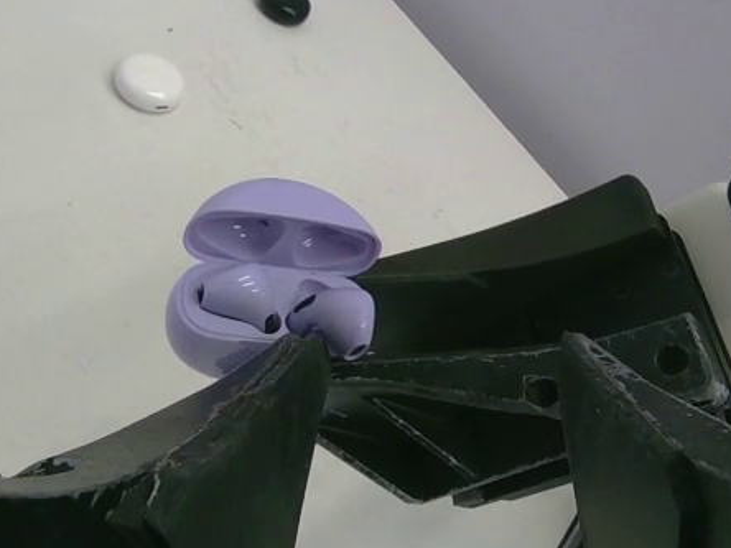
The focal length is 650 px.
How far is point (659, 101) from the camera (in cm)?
65.2
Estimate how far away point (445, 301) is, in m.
0.189
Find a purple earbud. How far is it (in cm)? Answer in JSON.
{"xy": [339, 315], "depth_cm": 15.7}
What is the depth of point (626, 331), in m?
0.167
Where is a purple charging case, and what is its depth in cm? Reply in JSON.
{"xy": [284, 224], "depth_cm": 15.1}
